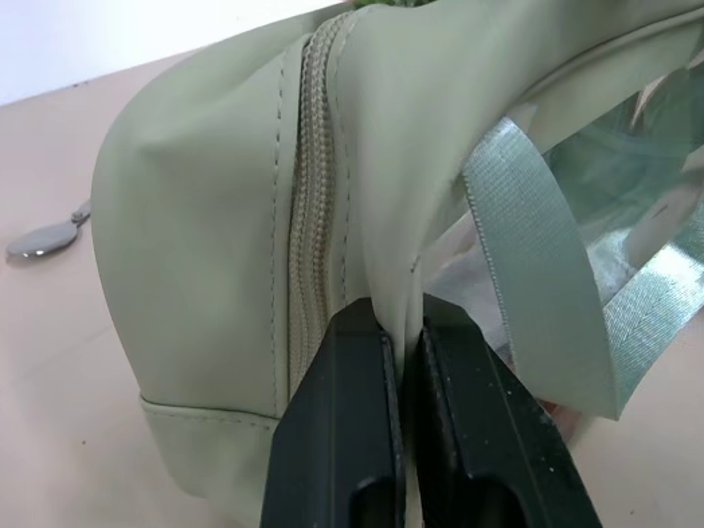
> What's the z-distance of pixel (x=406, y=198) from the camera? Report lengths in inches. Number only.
3
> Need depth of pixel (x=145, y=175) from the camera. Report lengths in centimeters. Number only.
11
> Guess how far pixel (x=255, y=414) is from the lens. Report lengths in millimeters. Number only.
121
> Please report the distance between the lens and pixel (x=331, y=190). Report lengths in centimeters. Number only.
10
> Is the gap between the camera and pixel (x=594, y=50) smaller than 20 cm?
yes
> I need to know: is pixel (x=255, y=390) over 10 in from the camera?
no
